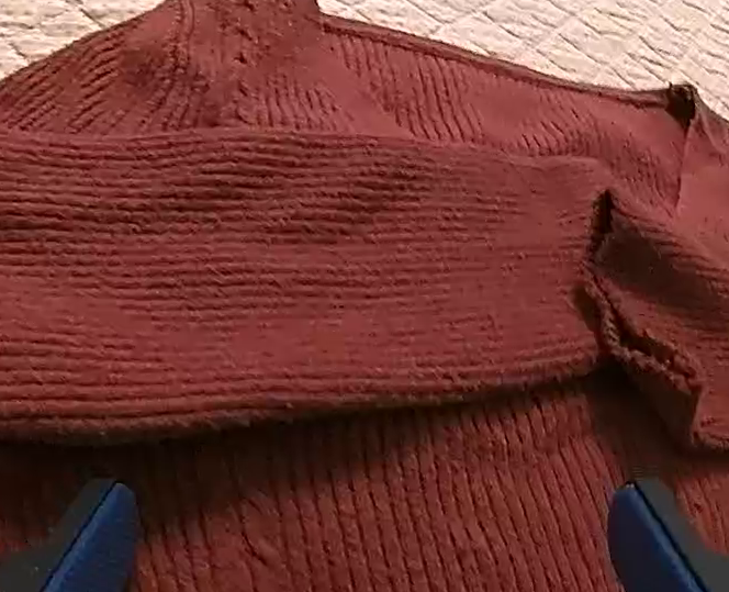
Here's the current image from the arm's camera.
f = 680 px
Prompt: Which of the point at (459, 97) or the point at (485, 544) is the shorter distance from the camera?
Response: The point at (485, 544), it seems.

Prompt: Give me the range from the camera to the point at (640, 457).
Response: 16.3cm from the camera.

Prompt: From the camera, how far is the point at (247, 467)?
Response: Estimated at 12.9cm.

